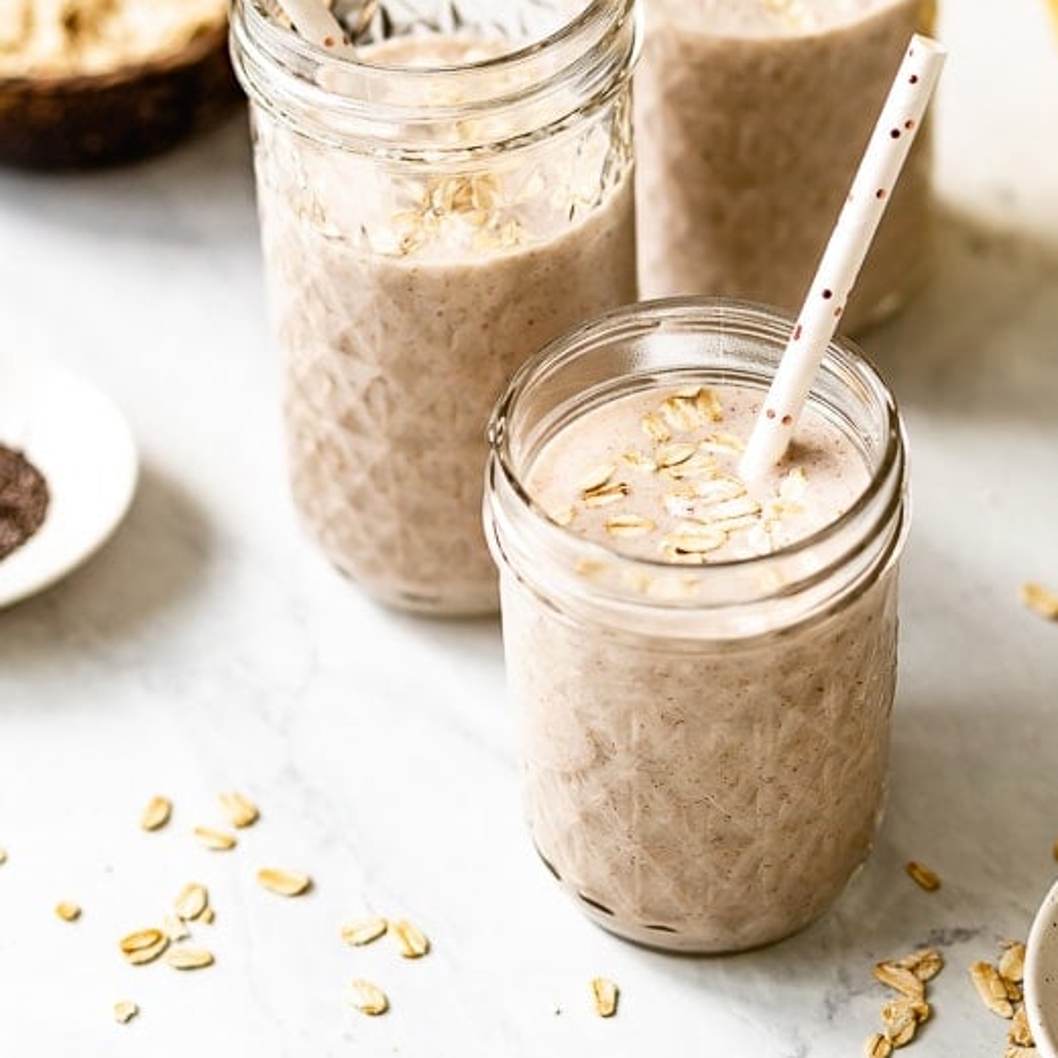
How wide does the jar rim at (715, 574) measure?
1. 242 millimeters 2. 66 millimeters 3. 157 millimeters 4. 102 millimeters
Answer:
2
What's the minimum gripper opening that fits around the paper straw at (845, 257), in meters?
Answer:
0.006 meters
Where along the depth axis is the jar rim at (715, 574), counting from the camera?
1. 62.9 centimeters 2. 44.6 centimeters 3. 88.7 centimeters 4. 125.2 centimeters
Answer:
1
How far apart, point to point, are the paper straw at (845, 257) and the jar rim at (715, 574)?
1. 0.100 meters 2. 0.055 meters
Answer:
2
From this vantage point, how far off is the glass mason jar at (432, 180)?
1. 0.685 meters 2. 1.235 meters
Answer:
1
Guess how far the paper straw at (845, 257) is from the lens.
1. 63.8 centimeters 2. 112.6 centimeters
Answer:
1
